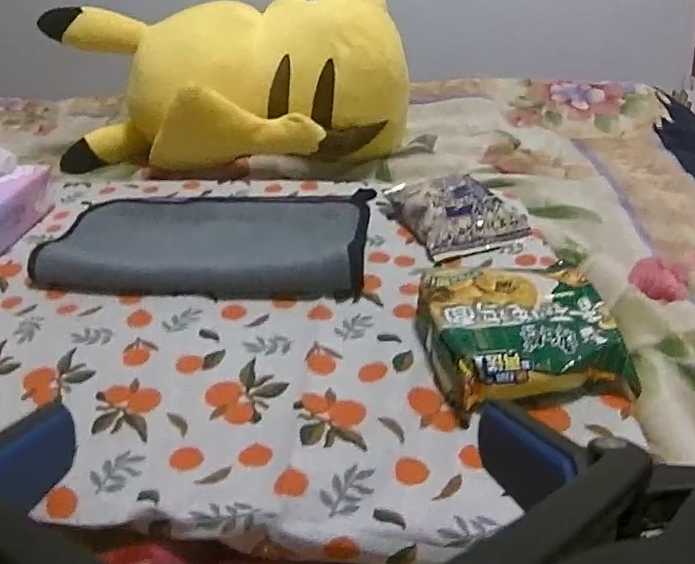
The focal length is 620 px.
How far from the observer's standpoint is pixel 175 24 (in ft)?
2.487

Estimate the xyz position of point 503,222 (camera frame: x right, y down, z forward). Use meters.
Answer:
(0.157, -0.058, 0.597)

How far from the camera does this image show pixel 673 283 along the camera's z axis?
22.46 inches

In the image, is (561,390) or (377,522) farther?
(561,390)

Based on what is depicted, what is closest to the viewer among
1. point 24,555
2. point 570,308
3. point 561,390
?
point 24,555

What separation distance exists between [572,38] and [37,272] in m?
1.745

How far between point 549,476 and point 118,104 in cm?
115.1

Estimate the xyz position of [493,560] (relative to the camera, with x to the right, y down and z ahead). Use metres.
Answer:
(0.017, 0.032, 0.063)

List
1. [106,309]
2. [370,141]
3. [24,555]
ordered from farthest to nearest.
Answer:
[370,141] > [106,309] > [24,555]

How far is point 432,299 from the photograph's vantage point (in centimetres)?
44.1

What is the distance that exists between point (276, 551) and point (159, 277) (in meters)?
0.275

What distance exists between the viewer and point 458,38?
1746 millimetres

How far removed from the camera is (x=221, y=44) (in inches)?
29.31

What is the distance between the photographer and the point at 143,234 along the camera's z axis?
0.576 metres

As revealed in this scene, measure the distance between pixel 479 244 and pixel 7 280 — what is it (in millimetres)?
457

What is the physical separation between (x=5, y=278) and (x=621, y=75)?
1.874 metres

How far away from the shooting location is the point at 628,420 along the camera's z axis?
376 millimetres

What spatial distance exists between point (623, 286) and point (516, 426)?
1.635 feet

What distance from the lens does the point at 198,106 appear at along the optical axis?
2.236 feet

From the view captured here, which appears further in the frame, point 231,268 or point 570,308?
point 231,268

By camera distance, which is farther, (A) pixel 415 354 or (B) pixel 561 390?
(A) pixel 415 354

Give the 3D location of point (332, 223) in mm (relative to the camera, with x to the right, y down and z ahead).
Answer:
(-14, -57, 596)

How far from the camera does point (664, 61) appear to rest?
172.8 centimetres
